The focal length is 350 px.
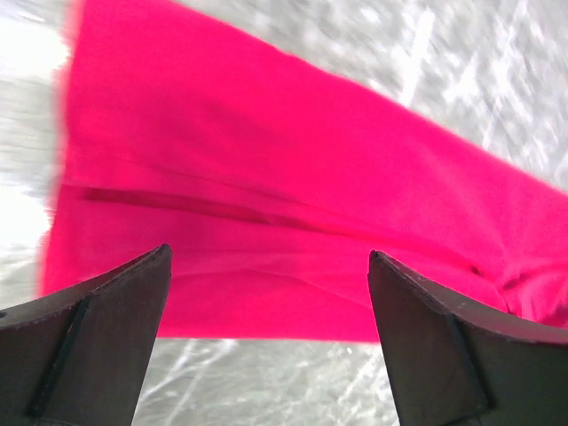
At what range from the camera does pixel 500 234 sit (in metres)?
0.352

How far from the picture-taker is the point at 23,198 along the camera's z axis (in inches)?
6.95

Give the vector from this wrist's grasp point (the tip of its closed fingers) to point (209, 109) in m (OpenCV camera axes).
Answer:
(-0.036, -0.078, 0.050)

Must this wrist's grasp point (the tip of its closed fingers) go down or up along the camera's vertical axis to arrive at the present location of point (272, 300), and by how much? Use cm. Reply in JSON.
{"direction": "down", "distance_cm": 4.6}

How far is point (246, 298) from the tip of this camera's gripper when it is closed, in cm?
11.0

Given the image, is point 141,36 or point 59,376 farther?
point 141,36

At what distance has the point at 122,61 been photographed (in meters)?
0.174

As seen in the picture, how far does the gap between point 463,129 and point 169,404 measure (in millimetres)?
323

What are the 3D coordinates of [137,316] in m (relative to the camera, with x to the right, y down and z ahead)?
(-0.048, 0.034, 0.115)

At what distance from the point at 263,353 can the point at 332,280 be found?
0.080 m

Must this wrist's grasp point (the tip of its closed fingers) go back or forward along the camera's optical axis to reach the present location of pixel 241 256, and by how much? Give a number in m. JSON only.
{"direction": "forward", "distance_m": 0.087}

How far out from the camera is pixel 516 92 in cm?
31.4

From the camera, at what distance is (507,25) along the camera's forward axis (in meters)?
0.284

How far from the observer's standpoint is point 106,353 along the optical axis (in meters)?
0.096

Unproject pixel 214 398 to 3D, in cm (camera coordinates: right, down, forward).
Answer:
(-5.3, 14.3, 26.8)

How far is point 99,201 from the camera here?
191mm

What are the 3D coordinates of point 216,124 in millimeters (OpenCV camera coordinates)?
(-39, -53, 204)

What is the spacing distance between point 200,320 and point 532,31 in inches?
14.36

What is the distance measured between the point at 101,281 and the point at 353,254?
207 millimetres

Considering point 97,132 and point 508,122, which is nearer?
point 97,132

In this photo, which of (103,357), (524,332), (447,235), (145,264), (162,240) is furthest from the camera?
(447,235)

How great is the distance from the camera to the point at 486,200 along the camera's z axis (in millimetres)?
328

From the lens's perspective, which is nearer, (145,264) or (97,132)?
(145,264)

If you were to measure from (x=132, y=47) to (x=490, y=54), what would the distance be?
0.277 metres

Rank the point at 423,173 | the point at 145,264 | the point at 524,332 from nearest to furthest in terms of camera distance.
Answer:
the point at 524,332 → the point at 145,264 → the point at 423,173

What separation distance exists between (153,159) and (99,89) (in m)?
0.043

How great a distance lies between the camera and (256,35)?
0.201 metres
